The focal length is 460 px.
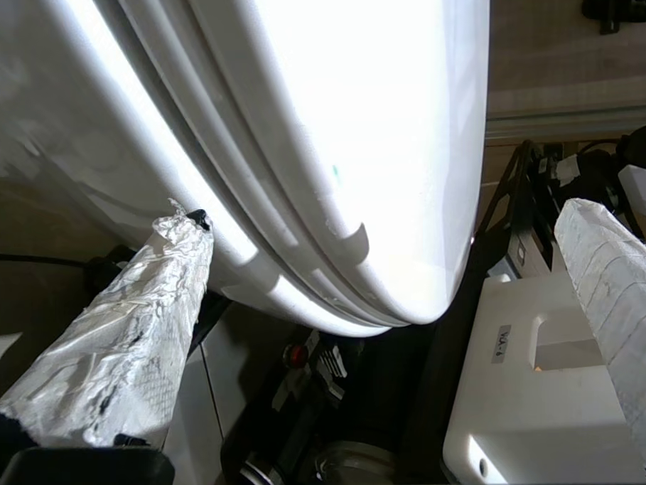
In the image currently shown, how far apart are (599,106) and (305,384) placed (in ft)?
3.551

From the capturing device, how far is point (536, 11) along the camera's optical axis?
1548 mm

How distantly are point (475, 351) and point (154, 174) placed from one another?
0.317 m

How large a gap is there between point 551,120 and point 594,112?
104 mm

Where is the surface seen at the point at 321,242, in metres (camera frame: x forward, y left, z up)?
(0.163, 0.000, 0.000)

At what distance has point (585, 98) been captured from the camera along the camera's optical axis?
1193mm

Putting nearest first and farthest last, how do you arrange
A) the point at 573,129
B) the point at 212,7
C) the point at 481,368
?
the point at 212,7 → the point at 481,368 → the point at 573,129

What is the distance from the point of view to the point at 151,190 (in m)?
0.142

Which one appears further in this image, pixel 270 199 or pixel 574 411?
pixel 574 411

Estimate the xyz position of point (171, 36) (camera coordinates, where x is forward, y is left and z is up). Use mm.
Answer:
(109, 35, 48)

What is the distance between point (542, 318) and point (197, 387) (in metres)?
0.286

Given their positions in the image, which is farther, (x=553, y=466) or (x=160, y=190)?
(x=553, y=466)

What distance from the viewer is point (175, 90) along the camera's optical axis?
0.120 meters

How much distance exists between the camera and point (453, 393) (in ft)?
1.194

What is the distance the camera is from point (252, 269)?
0.555 feet

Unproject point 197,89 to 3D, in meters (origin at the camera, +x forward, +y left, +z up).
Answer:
(0.119, 0.032, 0.039)

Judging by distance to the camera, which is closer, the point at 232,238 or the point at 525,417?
the point at 232,238

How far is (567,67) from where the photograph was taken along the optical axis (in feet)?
5.064

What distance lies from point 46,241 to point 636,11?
5.718ft

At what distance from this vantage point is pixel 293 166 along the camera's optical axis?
0.448 ft

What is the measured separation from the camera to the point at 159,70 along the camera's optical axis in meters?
0.117

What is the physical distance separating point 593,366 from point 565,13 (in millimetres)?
1610

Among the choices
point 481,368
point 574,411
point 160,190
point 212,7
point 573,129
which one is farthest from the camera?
point 573,129
